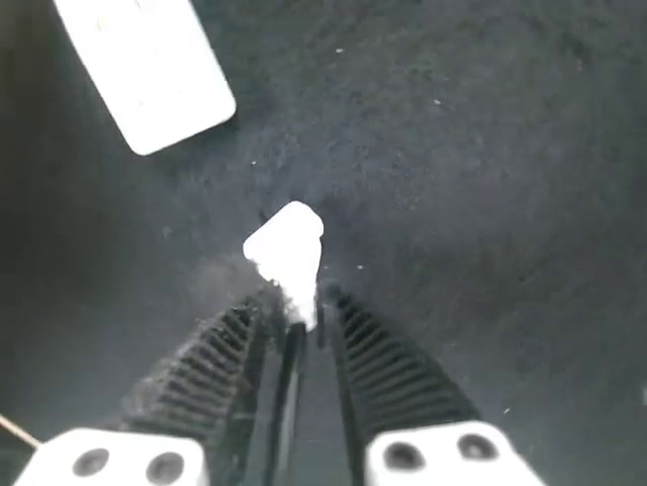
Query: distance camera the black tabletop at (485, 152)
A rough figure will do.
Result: 15 cm
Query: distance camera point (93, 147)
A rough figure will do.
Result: 15 cm
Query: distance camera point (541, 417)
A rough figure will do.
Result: 18 cm
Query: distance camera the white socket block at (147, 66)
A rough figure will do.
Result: 12 cm
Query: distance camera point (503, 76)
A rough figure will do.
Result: 14 cm
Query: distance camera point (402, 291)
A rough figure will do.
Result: 16 cm
